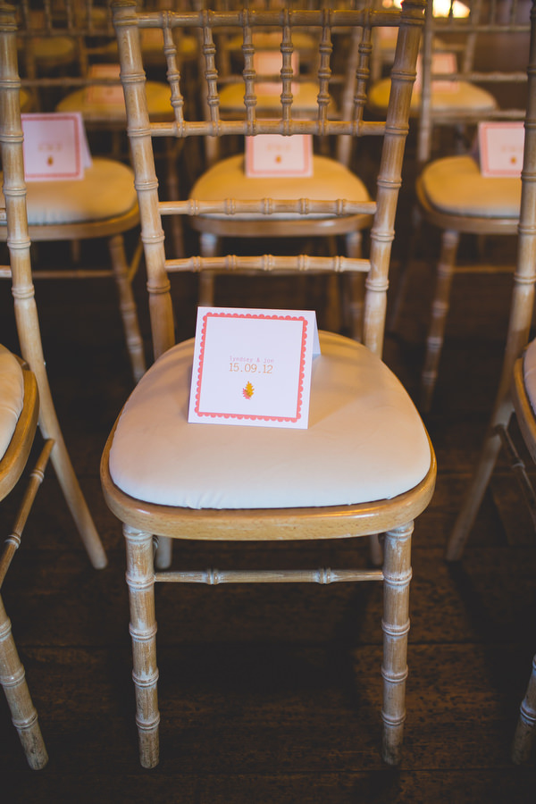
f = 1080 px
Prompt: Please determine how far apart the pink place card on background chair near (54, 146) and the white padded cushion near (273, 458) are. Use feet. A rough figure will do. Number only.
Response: 4

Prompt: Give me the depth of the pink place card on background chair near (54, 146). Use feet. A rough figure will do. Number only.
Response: 7

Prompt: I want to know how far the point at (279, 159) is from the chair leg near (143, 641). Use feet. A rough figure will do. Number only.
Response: 4

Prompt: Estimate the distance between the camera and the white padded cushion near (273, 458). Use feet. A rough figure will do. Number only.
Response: 4

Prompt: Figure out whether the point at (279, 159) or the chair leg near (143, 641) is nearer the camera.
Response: chair leg near (143, 641)

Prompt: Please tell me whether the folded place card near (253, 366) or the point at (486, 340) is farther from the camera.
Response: point at (486, 340)

